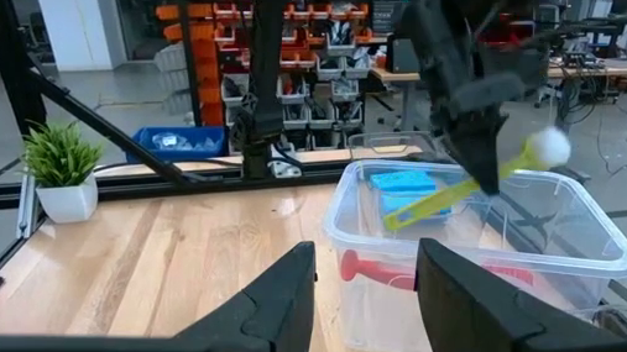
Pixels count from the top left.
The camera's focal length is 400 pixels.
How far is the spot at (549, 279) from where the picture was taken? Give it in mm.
I'd say 304 mm.

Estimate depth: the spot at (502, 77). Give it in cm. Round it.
Estimated at 32 cm.

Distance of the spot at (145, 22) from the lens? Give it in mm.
It's roughly 5559 mm from the lens.

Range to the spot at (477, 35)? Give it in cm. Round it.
About 38 cm from the camera.

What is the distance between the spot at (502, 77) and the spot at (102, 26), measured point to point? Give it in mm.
That's roughly 5825 mm.

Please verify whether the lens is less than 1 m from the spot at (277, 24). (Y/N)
Y.

